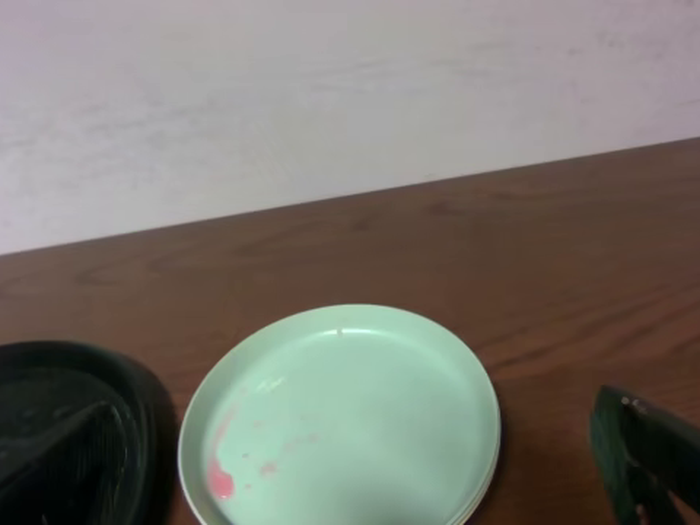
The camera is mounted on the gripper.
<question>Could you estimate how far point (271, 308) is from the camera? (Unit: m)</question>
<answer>0.431</answer>
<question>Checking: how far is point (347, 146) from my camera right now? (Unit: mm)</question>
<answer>589</answer>
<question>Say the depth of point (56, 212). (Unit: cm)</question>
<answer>60.8</answer>
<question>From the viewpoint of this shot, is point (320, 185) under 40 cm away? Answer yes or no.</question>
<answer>No.</answer>
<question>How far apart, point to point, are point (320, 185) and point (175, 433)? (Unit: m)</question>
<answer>0.371</answer>
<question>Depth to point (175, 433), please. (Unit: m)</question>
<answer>0.322</answer>
